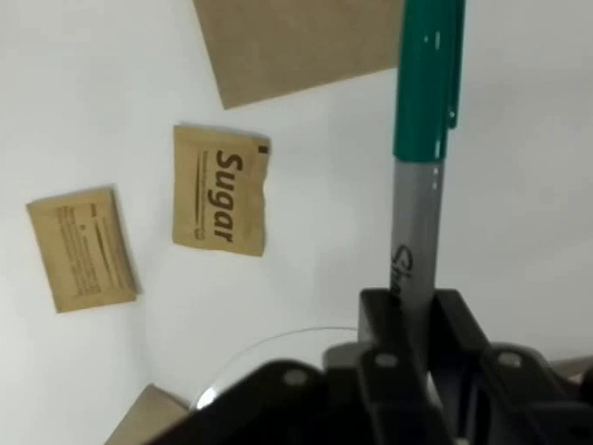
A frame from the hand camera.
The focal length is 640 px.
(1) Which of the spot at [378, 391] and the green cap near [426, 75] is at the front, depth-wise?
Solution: the spot at [378, 391]
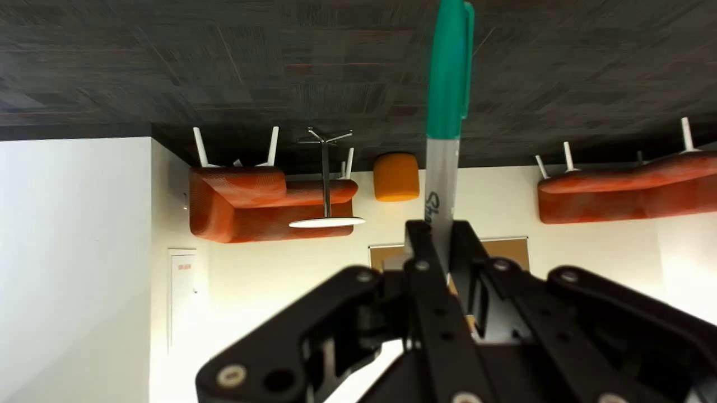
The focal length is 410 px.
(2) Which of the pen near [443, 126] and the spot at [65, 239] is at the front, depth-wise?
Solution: the pen near [443, 126]
